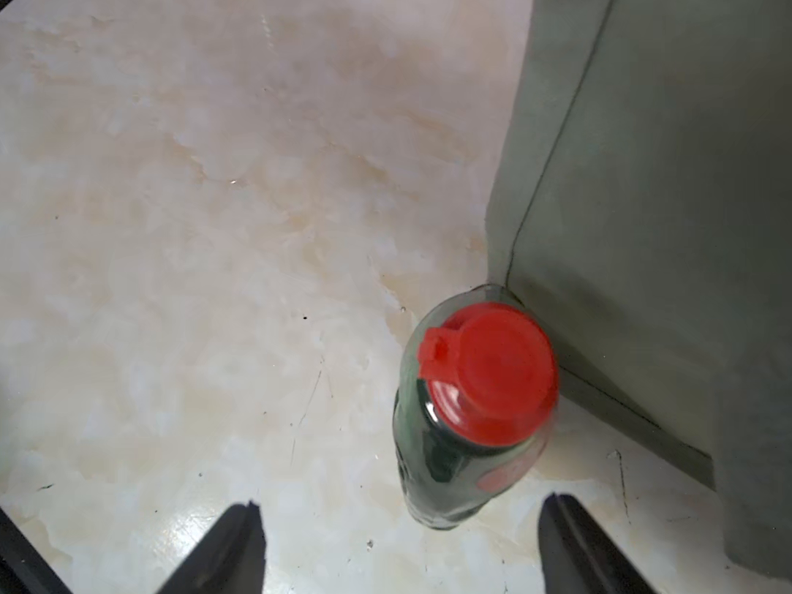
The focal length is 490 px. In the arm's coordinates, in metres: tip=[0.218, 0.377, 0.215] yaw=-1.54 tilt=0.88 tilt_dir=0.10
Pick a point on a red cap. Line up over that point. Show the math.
Red cap: at (489, 352)
Going straight down, the gripper lands at: (433, 499)
Offset right in the image ≈ 0.018 m
Offset up in the image ≈ 0.031 m
Image right, in the arm's axes = (cos(yaw), sin(yaw)) = (cos(-1.54), sin(-1.54)) = (0.031, -1.000)
Image up, in the arm's axes = (-sin(yaw), cos(yaw)) = (1.000, 0.031)
Move = offset right × image right + offset up × image up = 0.018 × (0.031, -1.000) + 0.031 × (1.000, 0.031) = (0.032, -0.017) m
Goal = tip + move = (0.218, 0.377) + (0.032, -0.017) = (0.250, 0.360) m
Distance to move = √(0.032² + (-0.017)²) = 0.036 m
Lined up already (within 0.02 m)? 0.036 ≥ 0.02, so no
